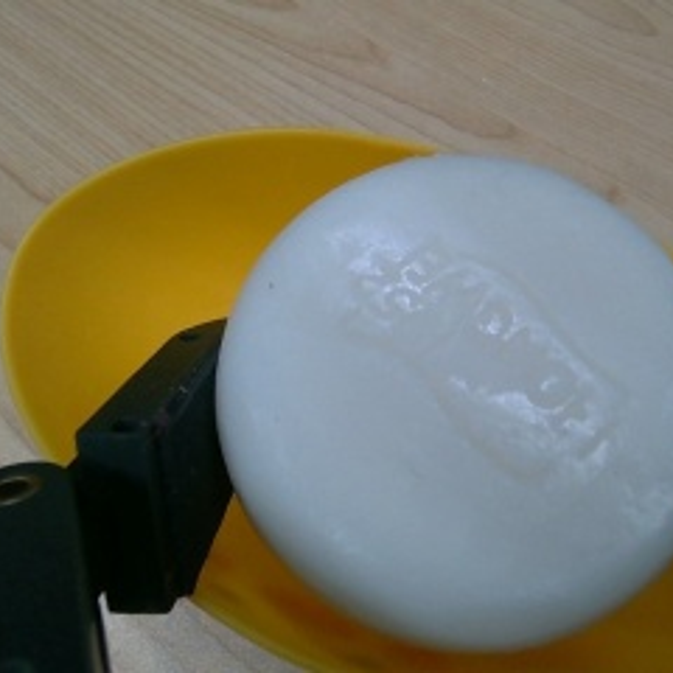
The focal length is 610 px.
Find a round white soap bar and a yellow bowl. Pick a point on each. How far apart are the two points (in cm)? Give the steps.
Round white soap bar: at (472, 385), depth ≈ 6.6 cm
Yellow bowl: at (141, 248), depth ≈ 10.7 cm
Difference in the image plane ≈ 5.7 cm
Depth difference = 10.7 − 6.6 = 4.1 cm
Straight-line distance = √(difference in the image plane² + depth difference²) = √(5.7² + 4.1²) = 7.0 cm
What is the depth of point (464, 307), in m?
0.068
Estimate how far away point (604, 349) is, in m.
0.068
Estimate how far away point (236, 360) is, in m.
0.071
